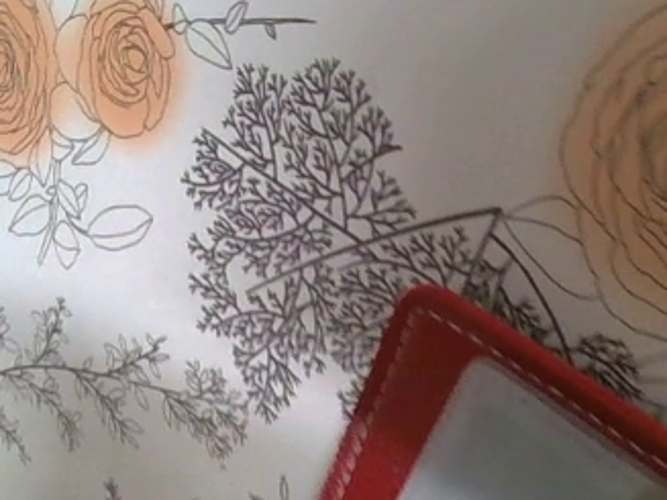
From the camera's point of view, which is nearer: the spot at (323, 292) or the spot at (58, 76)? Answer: The spot at (323, 292) is the nearer one.
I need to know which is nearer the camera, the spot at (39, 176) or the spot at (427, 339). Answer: It's the spot at (427, 339).
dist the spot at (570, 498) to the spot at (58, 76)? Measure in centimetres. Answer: Approximately 12.5 cm.
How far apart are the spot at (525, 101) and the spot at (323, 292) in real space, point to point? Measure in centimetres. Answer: I'd say 4.4 cm.
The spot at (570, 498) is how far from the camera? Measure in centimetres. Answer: That's 10.2 cm.
